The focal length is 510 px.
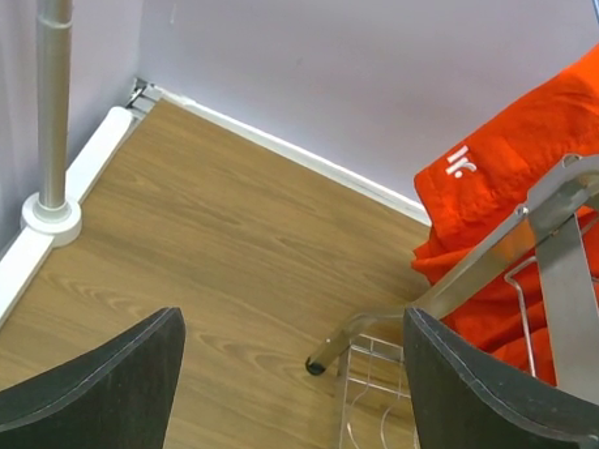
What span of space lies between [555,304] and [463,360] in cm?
16.7

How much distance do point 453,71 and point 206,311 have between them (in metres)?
0.416

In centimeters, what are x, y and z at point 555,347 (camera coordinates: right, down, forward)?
(11.8, 5.7, 22.8)

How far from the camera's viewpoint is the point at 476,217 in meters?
0.510

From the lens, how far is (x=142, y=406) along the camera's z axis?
11.5cm

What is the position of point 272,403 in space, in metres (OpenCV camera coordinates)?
(-0.029, 0.188, 0.525)

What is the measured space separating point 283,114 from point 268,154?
2.47 inches

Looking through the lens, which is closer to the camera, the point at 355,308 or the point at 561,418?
the point at 561,418

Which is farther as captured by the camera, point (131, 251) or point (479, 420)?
point (131, 251)

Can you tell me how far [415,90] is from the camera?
0.670 m

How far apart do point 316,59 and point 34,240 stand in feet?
1.318

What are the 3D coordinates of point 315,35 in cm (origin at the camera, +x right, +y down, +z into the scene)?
(2.0, -23.5, 65.4)

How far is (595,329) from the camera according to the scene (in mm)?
211

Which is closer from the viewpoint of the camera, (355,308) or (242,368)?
(242,368)

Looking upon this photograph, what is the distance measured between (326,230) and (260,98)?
0.213 meters

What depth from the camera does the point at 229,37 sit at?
68.7 cm

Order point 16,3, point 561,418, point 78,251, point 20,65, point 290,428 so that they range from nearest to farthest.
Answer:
point 561,418 → point 16,3 → point 20,65 → point 290,428 → point 78,251

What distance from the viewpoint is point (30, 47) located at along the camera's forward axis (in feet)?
1.499

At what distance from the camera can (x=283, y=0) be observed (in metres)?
0.634

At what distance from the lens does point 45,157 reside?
474 millimetres

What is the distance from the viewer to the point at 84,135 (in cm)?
65.7

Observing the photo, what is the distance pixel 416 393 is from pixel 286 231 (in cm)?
54.3

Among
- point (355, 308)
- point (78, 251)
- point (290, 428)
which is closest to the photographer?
point (290, 428)
